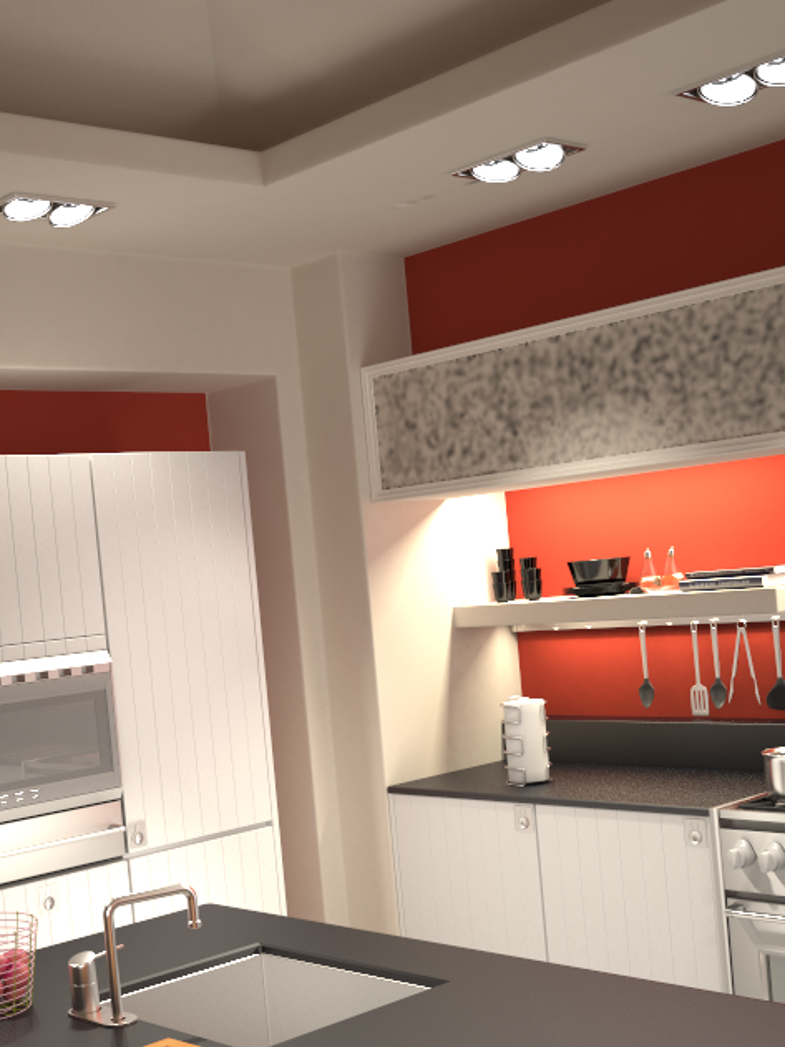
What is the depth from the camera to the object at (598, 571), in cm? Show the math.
Edges: (570, 574), (628, 568)
True size across the line of sight ≈ 21.7 cm
Size in the image = √((628 − 570)² + (574 − 568)²) = 58 px
Focal length ≈ 1470 px
Depth = focal length × true size ÷ size in the image = 1470 × 21.7 ÷ 58 = 550.0 cm
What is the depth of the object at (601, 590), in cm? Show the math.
Edges: (562, 592), (640, 587)
True size across the line of sight ≈ 29.0 cm
Size in the image = √((640 − 562)² + (592 − 587)²) = 78 px
Depth = focal length × true size ÷ size in the image = 1470 × 29.0 ÷ 78 = 546.5 cm
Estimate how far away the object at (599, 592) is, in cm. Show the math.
Edges: (563, 593), (627, 590)
True size across the line of sight ≈ 23.8 cm
Size in the image = √((627 − 563)² + (593 − 590)²) = 64 px
Depth = focal length × true size ÷ size in the image = 1470 × 23.8 ÷ 64 = 546.7 cm
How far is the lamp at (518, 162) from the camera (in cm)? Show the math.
Edges: (463, 178), (582, 147)
True size across the line of sight ≈ 36.7 cm
Size in the image = √((582 − 463)² + (178 − 147)²) = 123 px
Depth = focal length × true size ÷ size in the image = 1470 × 36.7 ÷ 123 = 438.6 cm
